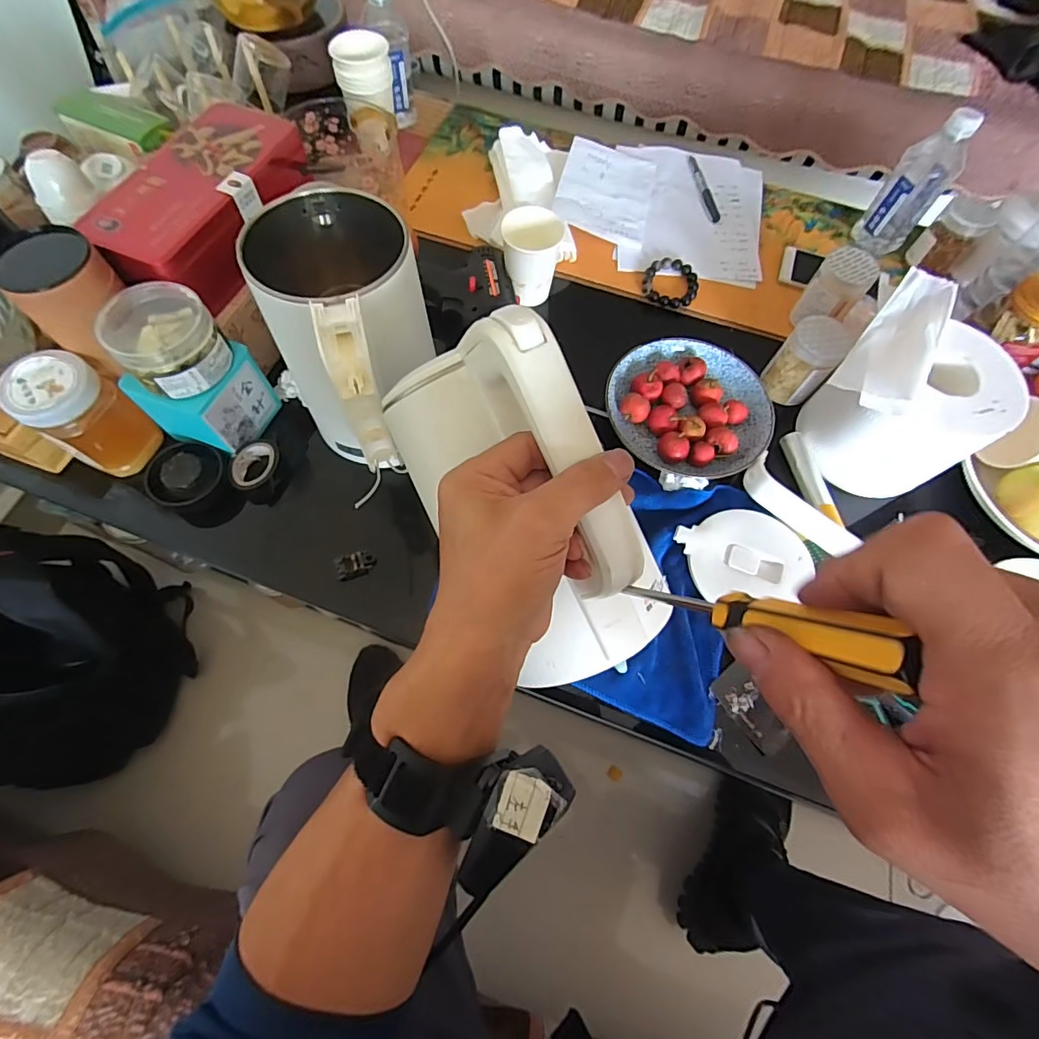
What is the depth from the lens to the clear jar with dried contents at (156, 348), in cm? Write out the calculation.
Edges: (121, 291), (209, 390)
True span parallel to the image plane ≈ 11.7 cm
Span in pixels = sqrt((209 - 121)^2 + (390 - 291)^2) = 132 px
Focal length ≈ 500 px
Depth = focal length * true span / span in pixels = 500 * 11.7 / 132 = 44.3 cm
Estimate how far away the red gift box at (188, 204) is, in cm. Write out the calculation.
Edges: (124, 282), (297, 129)
True span parallel to the image plane ≈ 22.4 cm
Span in pixels = sqrt((297 - 124)^2 + (282 - 129)^2) = 231 px
Depth = focal length * true span / span in pixels = 500 * 22.4 / 231 = 48.5 cm
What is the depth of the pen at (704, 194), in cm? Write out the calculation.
Edges: (689, 155), (717, 223)
True span parallel to the image plane ≈ 10.6 cm
Span in pixels = sqrt((717 - 689)^2 + (223 - 155)^2) = 74 px
Depth = focal length * true span / span in pixels = 500 * 10.6 / 74 = 71.6 cm
